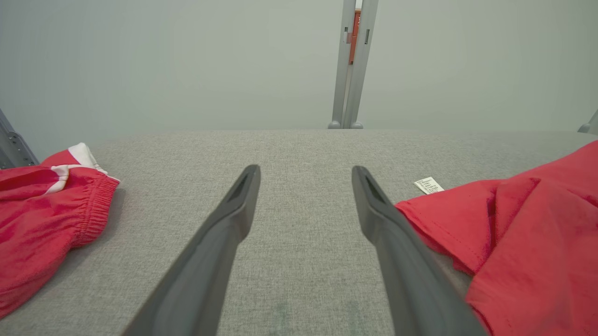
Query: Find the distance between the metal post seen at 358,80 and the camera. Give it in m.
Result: around 0.649 meters
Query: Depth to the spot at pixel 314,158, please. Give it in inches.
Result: around 12.0 inches
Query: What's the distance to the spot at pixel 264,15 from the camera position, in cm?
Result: around 55.2 centimeters
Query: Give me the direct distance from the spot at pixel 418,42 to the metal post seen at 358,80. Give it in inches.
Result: around 7.0 inches
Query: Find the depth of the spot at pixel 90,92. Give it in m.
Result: around 0.622 meters
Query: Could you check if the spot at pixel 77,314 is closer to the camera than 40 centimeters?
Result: yep
